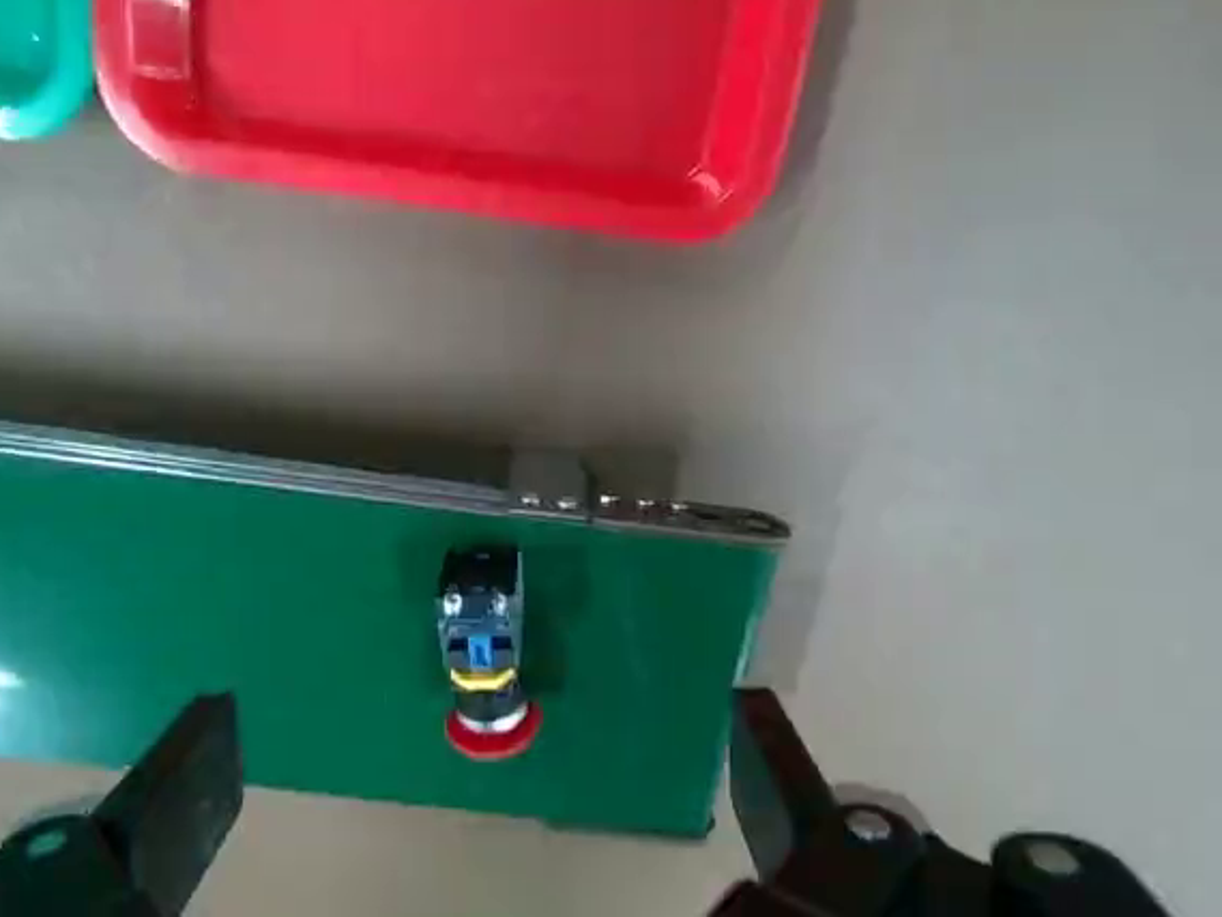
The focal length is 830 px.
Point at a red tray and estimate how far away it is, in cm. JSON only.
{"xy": [574, 56], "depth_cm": 33.3}
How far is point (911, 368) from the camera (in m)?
0.376
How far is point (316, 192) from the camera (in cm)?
35.4
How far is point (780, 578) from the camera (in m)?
0.412
